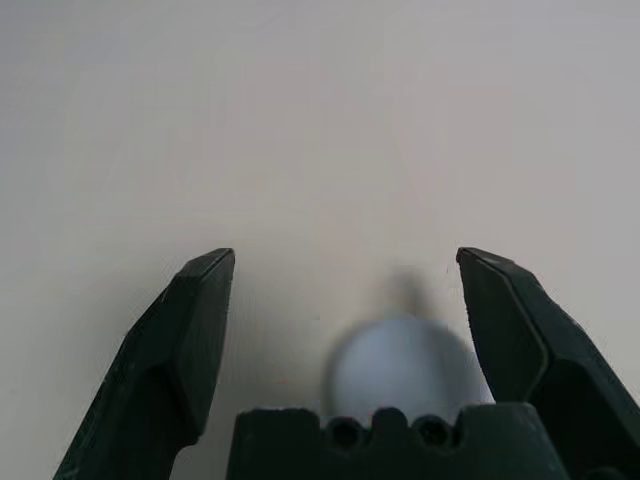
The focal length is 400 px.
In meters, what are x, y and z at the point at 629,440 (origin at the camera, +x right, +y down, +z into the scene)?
(0.051, 0.033, 0.063)

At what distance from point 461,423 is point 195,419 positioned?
0.055 metres

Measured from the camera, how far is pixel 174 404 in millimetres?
81

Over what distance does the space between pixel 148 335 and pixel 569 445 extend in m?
0.087

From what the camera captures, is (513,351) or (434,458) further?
(513,351)

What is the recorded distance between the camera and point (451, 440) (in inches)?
2.34

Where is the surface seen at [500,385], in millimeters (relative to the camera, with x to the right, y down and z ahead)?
(46, 36, 96)

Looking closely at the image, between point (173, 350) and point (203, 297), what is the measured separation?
0.020 meters

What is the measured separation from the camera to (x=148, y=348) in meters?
0.076

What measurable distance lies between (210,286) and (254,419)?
1.73 inches

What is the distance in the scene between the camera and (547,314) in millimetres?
85

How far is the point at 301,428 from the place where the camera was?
2.38 inches

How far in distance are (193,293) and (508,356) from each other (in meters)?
0.075

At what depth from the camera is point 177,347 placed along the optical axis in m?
0.077

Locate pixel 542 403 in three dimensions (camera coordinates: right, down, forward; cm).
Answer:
(4.8, 3.4, 8.1)

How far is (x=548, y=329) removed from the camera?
0.264ft

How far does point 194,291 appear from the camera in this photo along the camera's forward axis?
3.59 inches

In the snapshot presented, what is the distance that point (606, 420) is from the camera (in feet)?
0.221

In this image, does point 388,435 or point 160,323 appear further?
point 160,323
